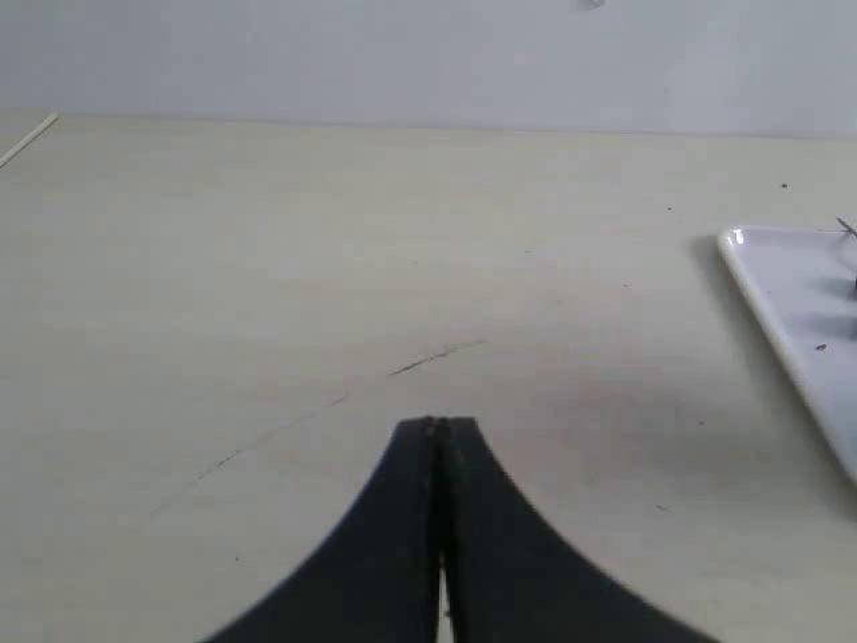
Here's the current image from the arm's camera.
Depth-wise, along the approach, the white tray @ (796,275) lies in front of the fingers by 34.0 centimetres.
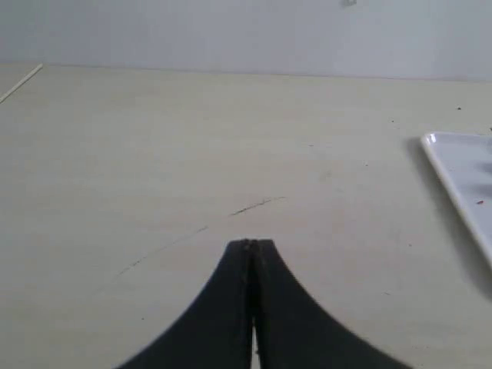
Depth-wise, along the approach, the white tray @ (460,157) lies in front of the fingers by 34.1 centimetres.
